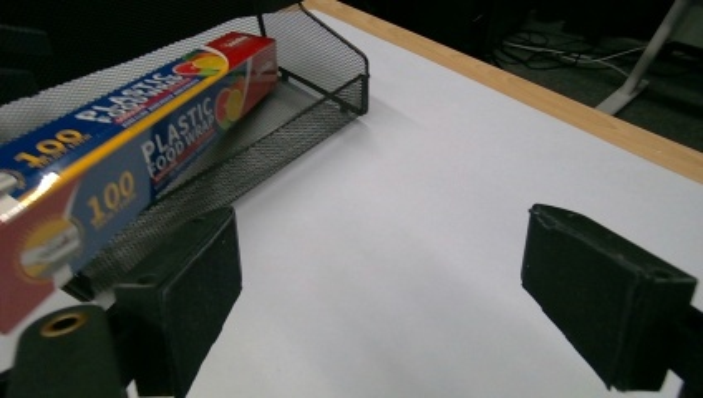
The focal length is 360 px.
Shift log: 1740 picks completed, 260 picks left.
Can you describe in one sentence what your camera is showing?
A colourful carton of plastic food wrap rests in a black mesh tray on a white tabletop with a wooden edge, with my dark gripper jaws open in the foreground.
Report the depth value at the spot at pixel <111, 50>. I need it in millimetres. Return JSON.
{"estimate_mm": 500}
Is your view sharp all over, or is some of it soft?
Some of it is soft, and the picture looks slightly blurry and grainy overall.
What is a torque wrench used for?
It is used to tighten a bolt or nut to a specific torque.
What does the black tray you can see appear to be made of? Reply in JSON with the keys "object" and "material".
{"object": "black tray", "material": "metal mesh"}
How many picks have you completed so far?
1740 picks.
how far away is the spot at pixel <284, 108> from the camera in this shot
I need it in millimetres. Return JSON.
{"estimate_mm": 416}
